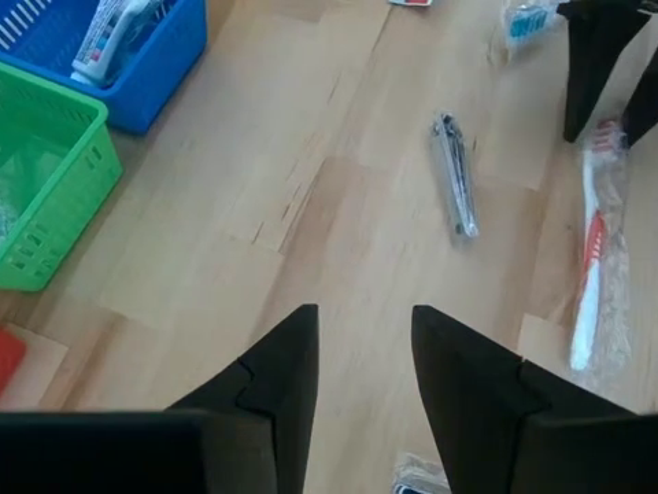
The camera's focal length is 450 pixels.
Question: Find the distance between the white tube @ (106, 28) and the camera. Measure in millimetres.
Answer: 279

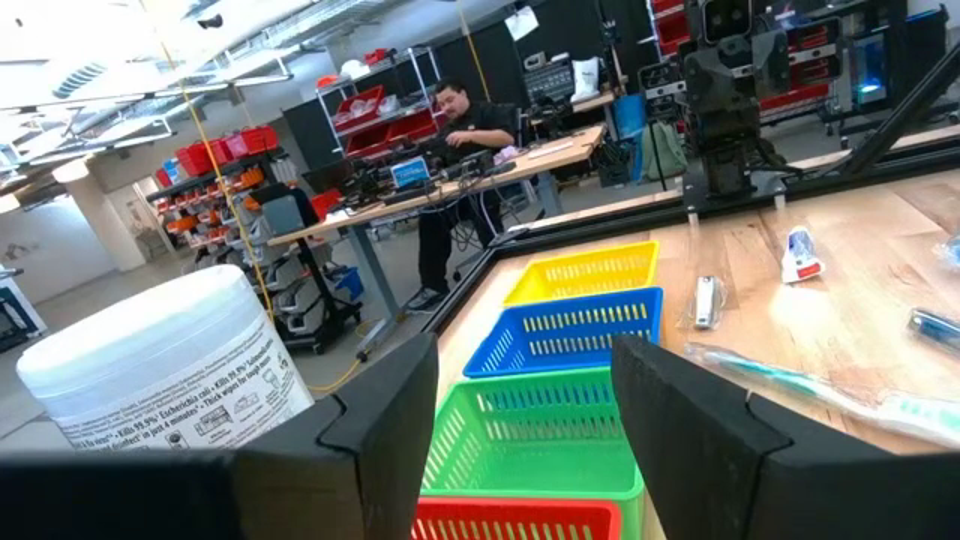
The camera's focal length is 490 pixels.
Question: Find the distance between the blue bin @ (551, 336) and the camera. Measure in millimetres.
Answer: 471

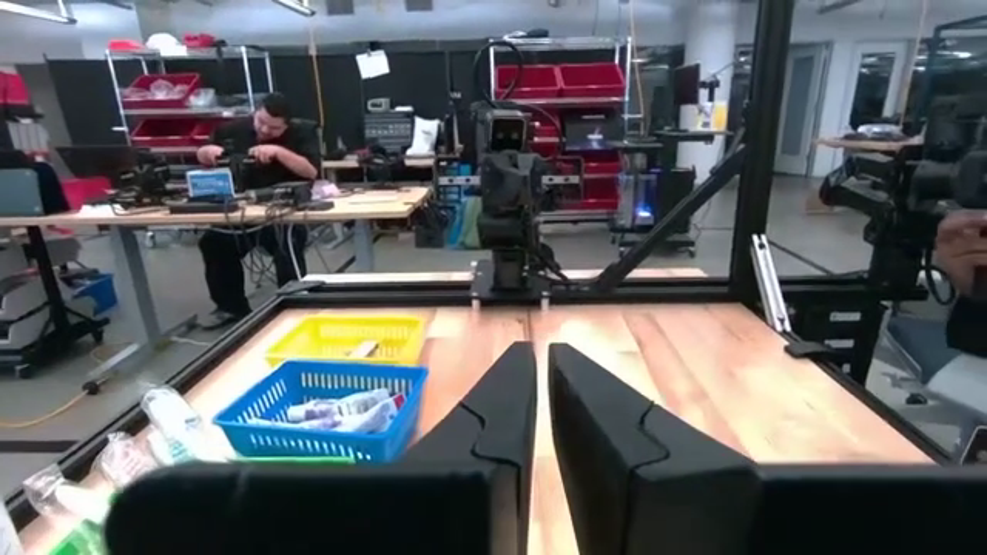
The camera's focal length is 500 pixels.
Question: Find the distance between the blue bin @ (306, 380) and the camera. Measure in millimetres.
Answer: 502

